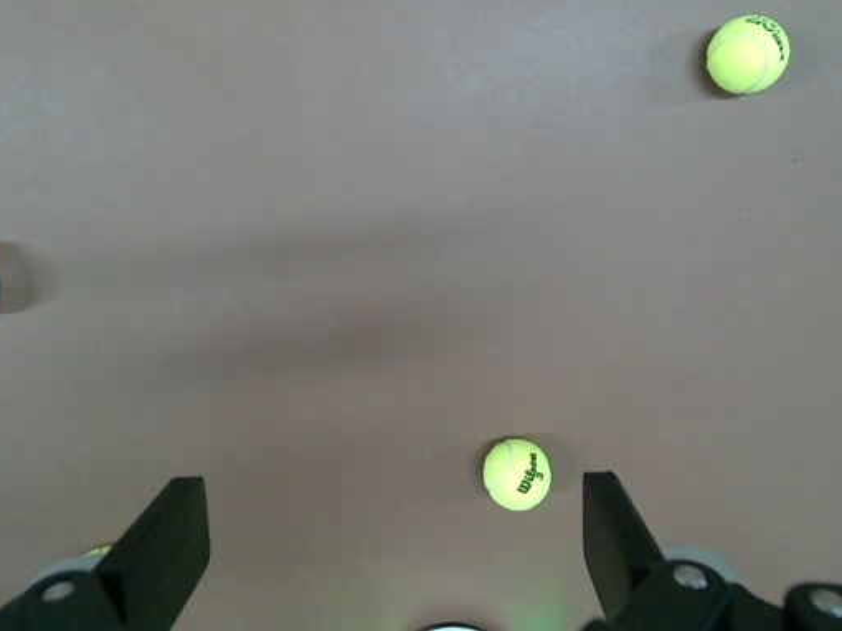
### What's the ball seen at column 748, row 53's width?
Something like 6.6 cm.

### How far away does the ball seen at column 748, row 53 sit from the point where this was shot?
It's 54.0 cm away.

